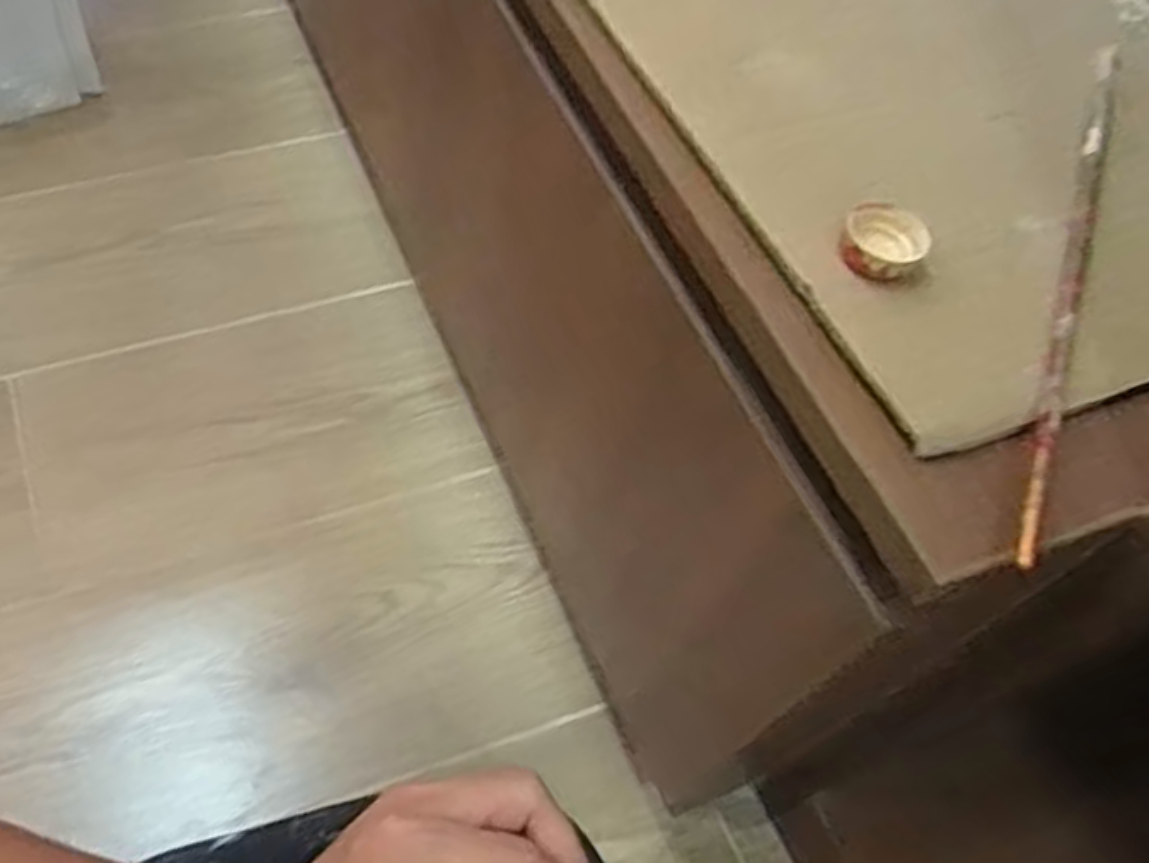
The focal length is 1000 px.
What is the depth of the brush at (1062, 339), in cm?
38.4
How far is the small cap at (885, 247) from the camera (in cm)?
37.5
